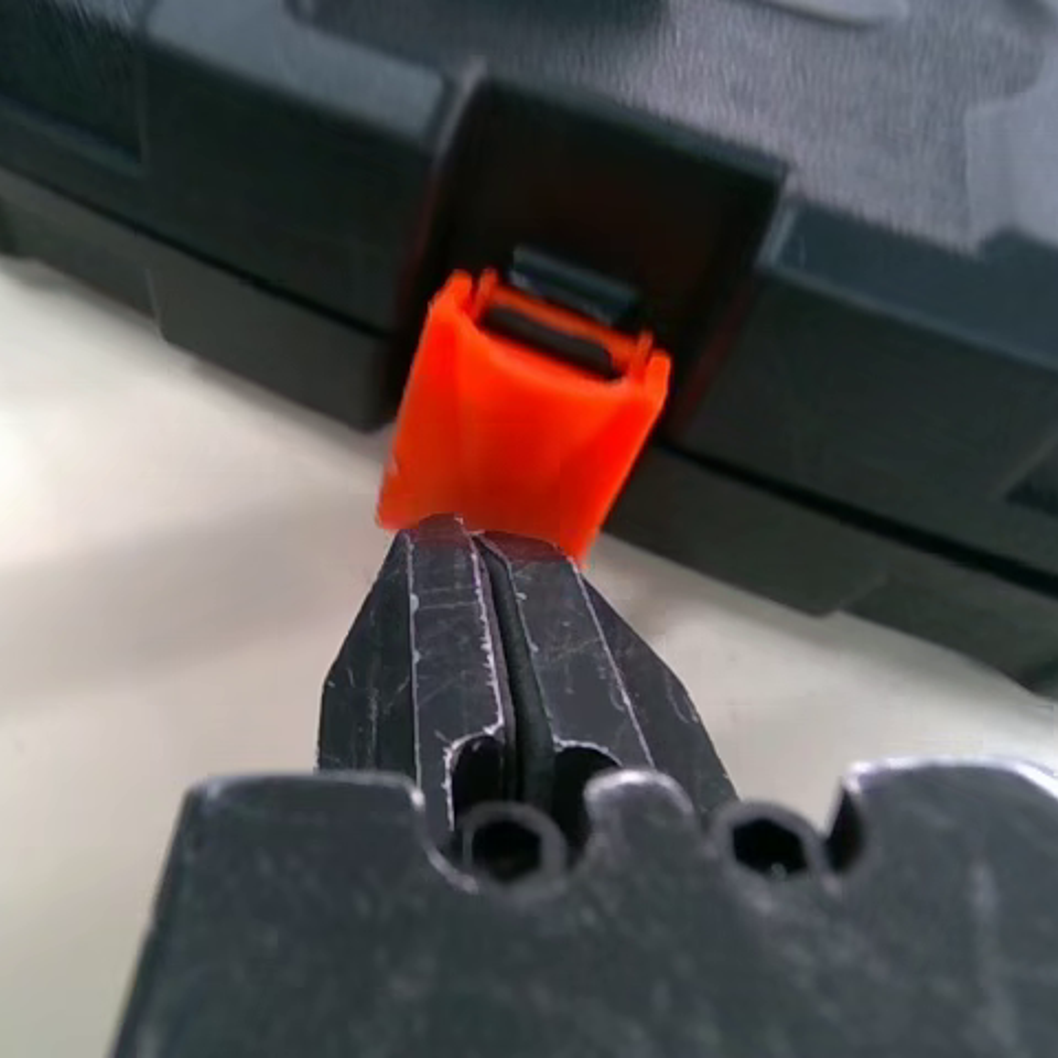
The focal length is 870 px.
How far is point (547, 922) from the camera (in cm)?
4.6
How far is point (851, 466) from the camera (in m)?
0.104
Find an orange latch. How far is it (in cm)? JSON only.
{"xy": [525, 419], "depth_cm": 9.9}
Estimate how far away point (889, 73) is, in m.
0.105
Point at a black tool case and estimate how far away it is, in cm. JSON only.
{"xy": [858, 265], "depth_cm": 8.9}
